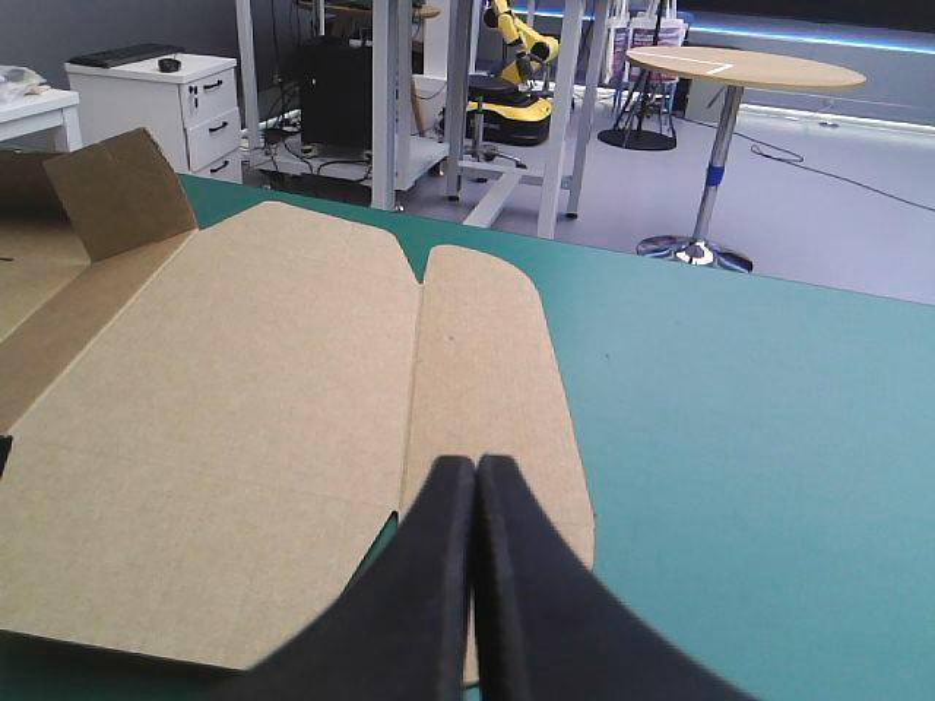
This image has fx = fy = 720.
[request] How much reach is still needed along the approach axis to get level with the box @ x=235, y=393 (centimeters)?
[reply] 27.4
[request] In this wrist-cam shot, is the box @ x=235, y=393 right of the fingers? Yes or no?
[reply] no
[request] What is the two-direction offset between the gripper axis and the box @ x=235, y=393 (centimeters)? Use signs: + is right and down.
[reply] -13.6, 11.7
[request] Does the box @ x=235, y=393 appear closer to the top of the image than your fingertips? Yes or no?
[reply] yes
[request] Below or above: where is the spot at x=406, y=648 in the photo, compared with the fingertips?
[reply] below
